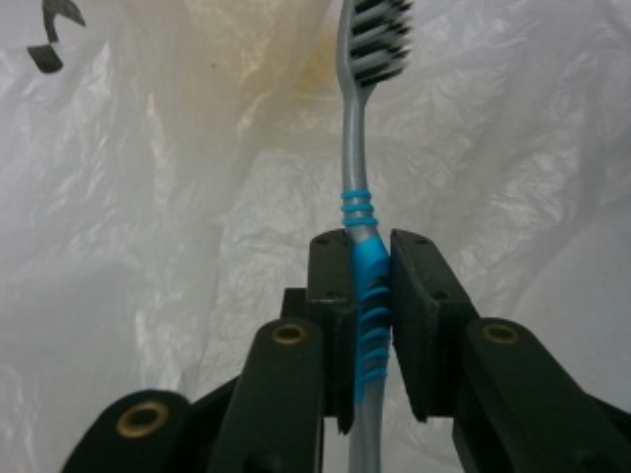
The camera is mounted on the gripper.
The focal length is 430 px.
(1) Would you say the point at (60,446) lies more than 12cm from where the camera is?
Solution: yes
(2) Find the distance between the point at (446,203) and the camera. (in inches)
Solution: About 7.6in from the camera.
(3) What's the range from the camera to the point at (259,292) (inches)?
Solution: The depth is 7.2in.
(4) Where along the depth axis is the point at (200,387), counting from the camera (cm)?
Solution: I'd estimate 17.1cm.
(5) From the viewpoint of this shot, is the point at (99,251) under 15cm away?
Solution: no
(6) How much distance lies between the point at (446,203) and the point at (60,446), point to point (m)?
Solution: Straight line: 0.186m.
